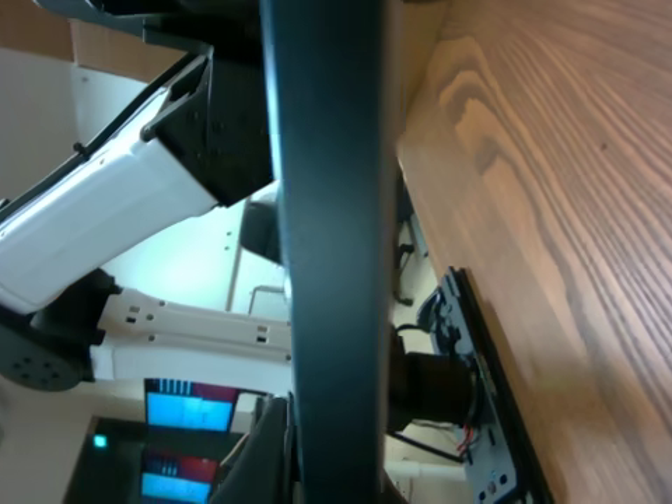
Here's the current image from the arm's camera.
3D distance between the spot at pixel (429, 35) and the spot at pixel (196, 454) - 198 centimetres
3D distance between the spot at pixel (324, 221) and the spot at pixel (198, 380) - 35 centimetres
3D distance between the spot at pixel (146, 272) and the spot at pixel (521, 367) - 338 centimetres
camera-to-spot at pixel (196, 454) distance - 204 centimetres
